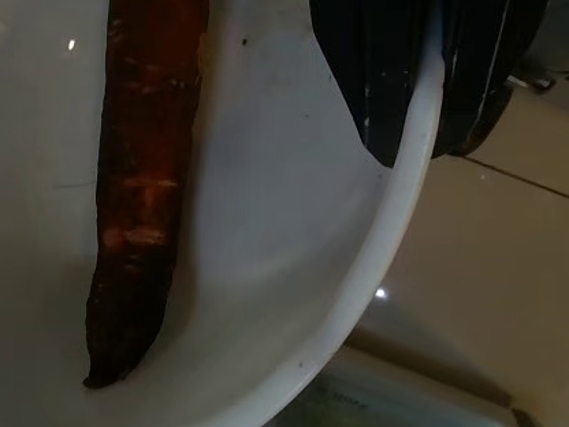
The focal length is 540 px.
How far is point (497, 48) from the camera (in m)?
0.073
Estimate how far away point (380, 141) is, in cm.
8.5
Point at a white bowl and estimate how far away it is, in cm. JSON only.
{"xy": [298, 221], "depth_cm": 12.5}
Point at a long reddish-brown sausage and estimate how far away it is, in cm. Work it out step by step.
Pixel: (159, 6)
Endpoints: (100, 144), (190, 151)
Size in pixels = √((190 − 100)² + (151 − 144)²) = 90 px
Physical size ≈ 2.3 cm
Depth = focal length × physical size / size in pixels = 540 × 2.3 / 90 = 13.8 cm
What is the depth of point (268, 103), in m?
0.138
